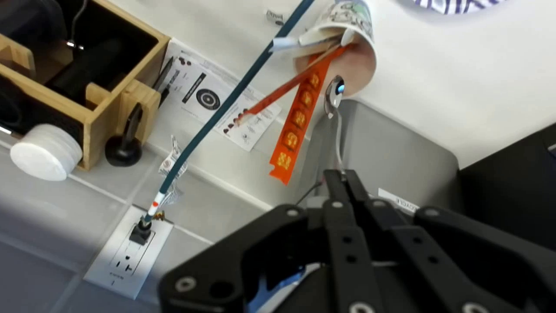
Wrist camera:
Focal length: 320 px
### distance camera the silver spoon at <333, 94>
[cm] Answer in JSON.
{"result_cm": 20.9}

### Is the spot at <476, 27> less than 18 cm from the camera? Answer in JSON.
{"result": false}

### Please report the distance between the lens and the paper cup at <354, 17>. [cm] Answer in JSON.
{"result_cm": 32.0}

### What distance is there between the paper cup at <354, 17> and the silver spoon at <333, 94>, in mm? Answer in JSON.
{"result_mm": 155}

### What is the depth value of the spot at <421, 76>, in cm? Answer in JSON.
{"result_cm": 43.9}

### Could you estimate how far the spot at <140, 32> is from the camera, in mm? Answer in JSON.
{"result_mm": 481}

